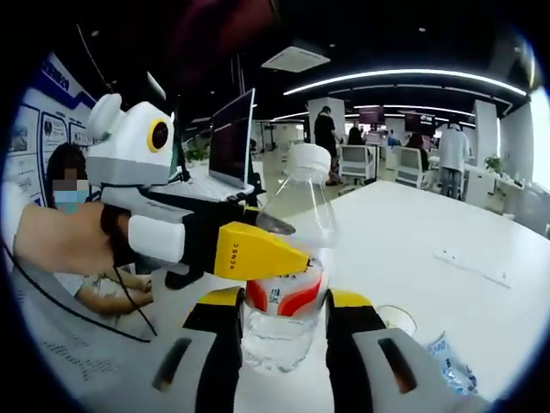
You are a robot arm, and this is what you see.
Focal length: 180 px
1. Which is nearest the camera out of the spot at pixel (299, 117) and the spot at pixel (309, 72)?
The spot at pixel (309, 72)
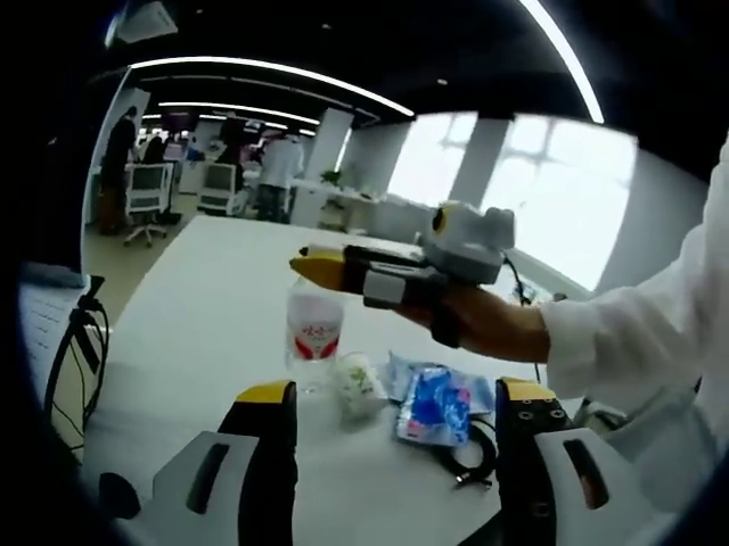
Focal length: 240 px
2. Which is nearest the camera out of the spot at pixel (248, 160) and the spot at pixel (541, 337)?
The spot at pixel (541, 337)
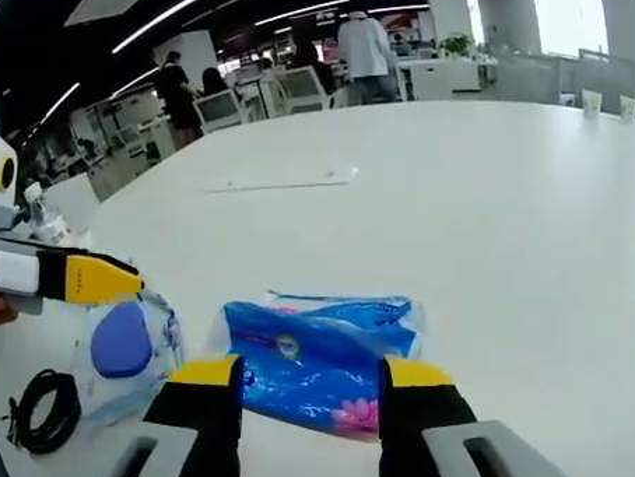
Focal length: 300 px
3. Which is nearest the camera out of the spot at pixel (529, 294) and the spot at pixel (318, 413)?
The spot at pixel (318, 413)
